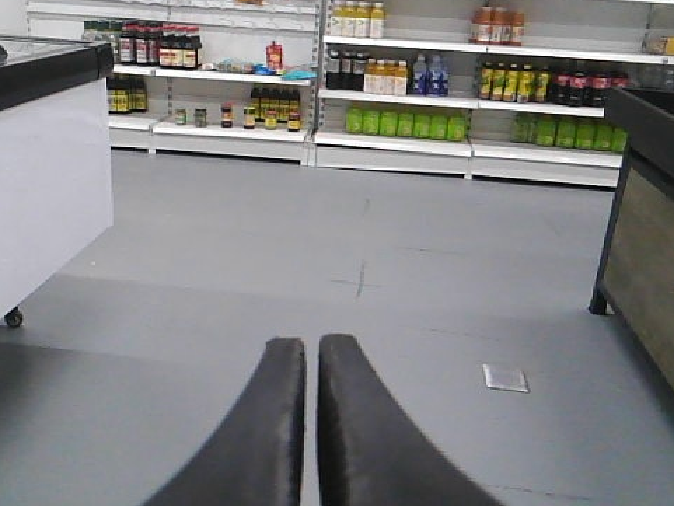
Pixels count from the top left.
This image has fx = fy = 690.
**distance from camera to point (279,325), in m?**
The camera is 2.163 m from point (279,325).

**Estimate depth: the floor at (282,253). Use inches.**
Around 106.8 in.

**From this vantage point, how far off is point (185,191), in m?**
I'd say 3.355 m.

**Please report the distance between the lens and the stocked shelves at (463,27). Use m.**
Depth: 3.951 m.

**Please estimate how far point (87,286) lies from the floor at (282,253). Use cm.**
My estimate is 74.9 cm.

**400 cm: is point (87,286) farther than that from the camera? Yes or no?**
no

